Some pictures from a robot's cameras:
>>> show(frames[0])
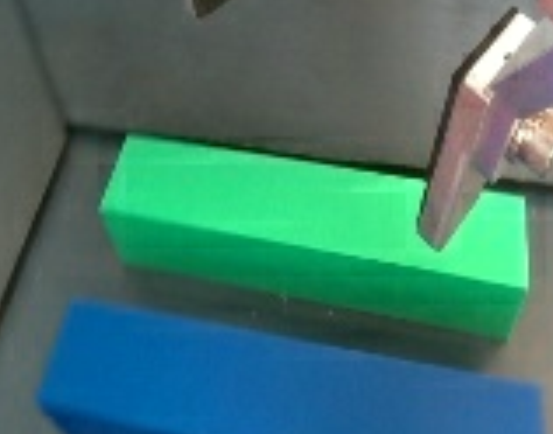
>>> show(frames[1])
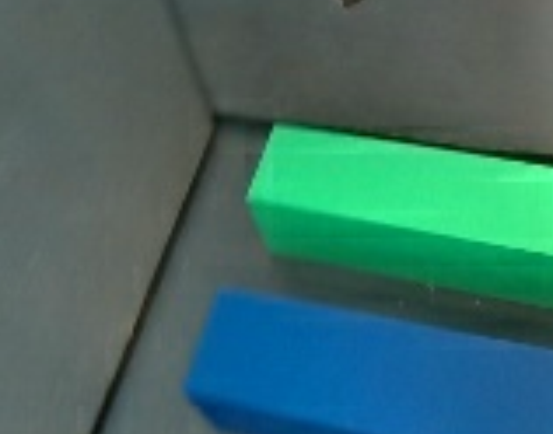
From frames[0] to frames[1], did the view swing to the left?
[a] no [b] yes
b
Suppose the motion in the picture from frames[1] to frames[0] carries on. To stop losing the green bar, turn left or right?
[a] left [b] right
a
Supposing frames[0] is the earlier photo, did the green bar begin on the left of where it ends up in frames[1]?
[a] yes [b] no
a
